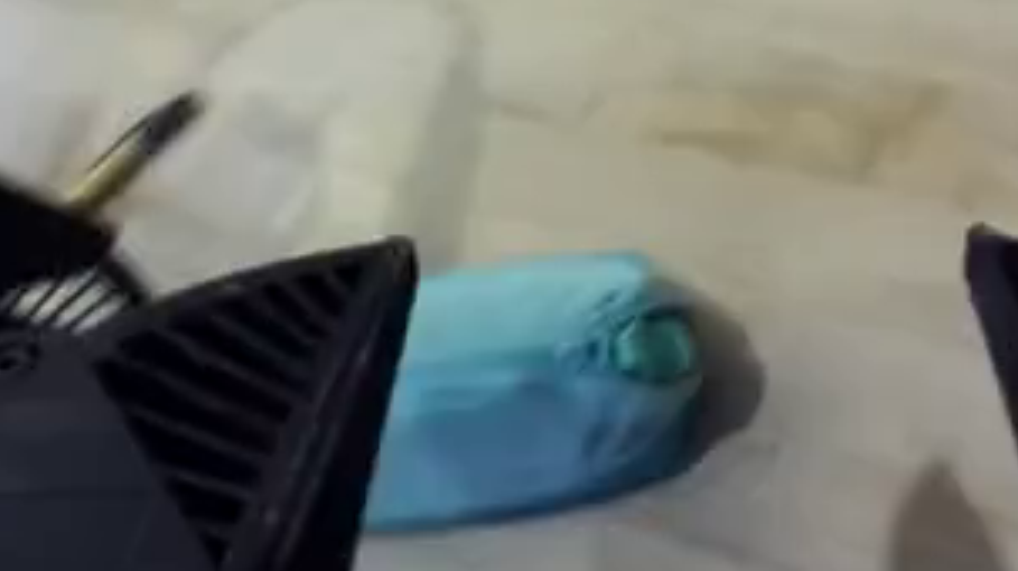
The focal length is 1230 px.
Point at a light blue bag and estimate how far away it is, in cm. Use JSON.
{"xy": [545, 387], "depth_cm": 36.7}
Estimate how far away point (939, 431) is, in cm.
39.5
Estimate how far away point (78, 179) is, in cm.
59.1
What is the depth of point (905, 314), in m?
0.413
